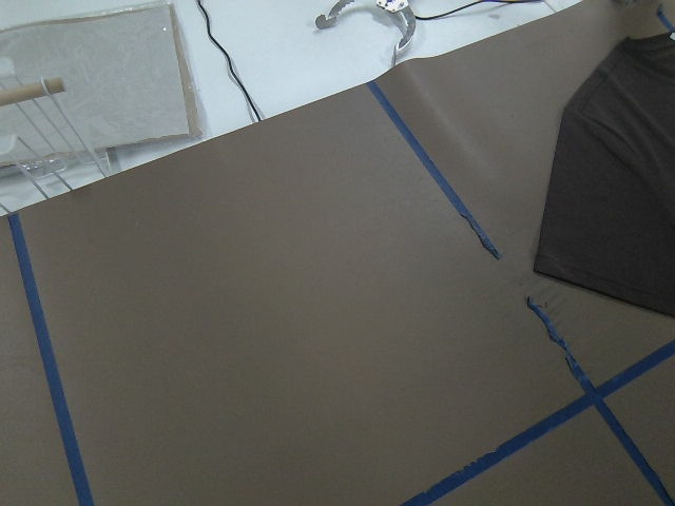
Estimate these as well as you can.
- camera-to-spot at column 625, row 158 distance: 0.530 m
- camera depth of the spot at column 147, row 248: 0.471 m
- closer to viewer the spot at column 537, row 93 vs the spot at column 558, row 318: the spot at column 558, row 318
- foreground pick, the spot at column 184, row 101 vs the spot at column 544, row 266: the spot at column 544, row 266
